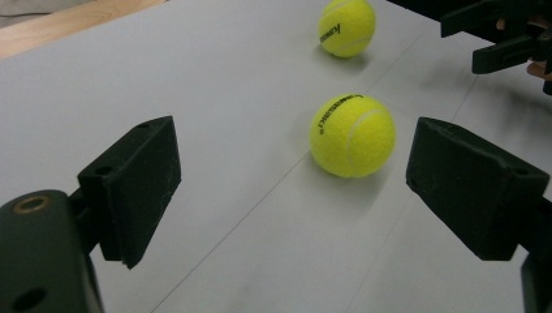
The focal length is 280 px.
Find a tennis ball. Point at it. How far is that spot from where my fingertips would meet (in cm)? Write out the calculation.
Where the fingertips would meet: at (288, 144), depth ≈ 10.8 cm
Tennis ball: at (352, 125), depth ≈ 19.8 cm
Forward = object depth - fingertip depth = 19.8 - 10.8 = 9.0 cm
Right of the fingertips ≈ 4.9 cm
Down from the fingertips ≈ -1.7 cm
Distance = √(forward² + right² + down²) = √(9.0² + 4.9² + (-1.7)²) = 10.4 cm
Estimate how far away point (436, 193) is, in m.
0.088
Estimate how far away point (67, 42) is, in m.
0.314
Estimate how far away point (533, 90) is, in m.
0.361
